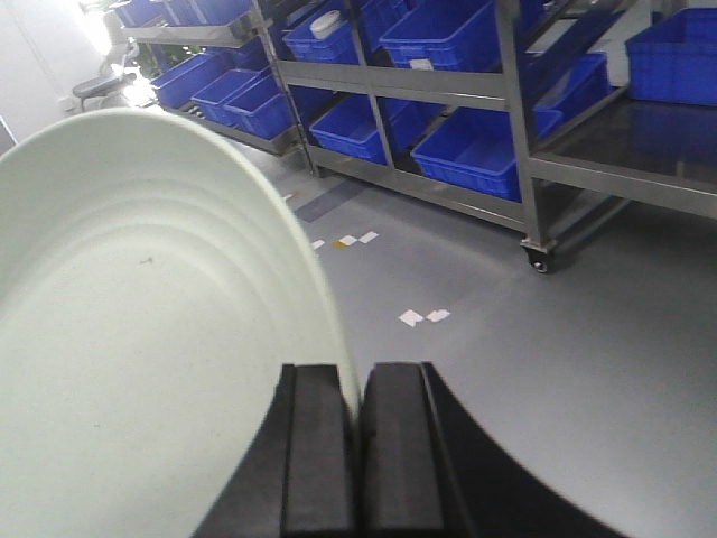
The range from the camera to pixel (183, 210) is 0.21 meters.
Between pixel (490, 212) and pixel (235, 86), the one more in the foreground is pixel (490, 212).
Relative to the camera, pixel (491, 380) sits at a depth of 1.38 meters.
The range from the camera to pixel (136, 364) is 0.20 meters.
Pixel (280, 38) is at a depth of 2.41 meters.
Measured point to point, pixel (136, 364) and pixel (183, 210) are 0.06 meters apart.
The Euclidean distance from pixel (280, 38) to pixel (491, 380) measures 1.74 meters.
As the crow flies, pixel (132, 222) to pixel (490, 212) is 1.63 meters.
